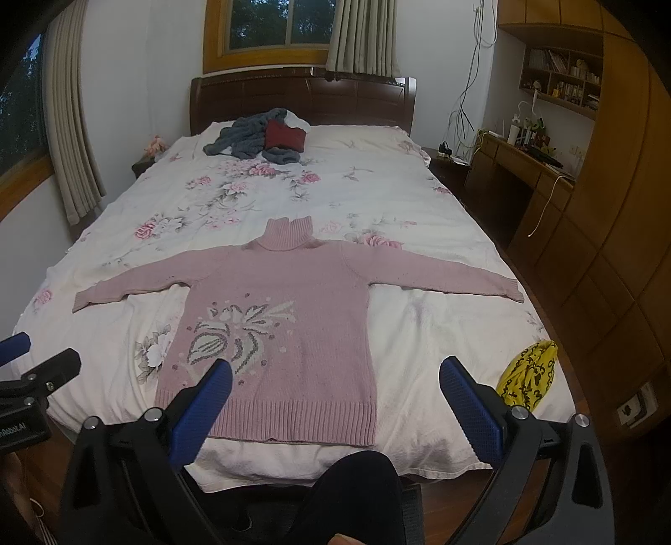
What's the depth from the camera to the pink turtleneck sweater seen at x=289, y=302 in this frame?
55.7 centimeters.
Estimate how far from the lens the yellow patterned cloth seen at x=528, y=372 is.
38.3 centimeters.
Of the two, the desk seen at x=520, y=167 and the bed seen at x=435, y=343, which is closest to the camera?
The bed.
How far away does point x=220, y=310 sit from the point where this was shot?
53.0 centimeters.
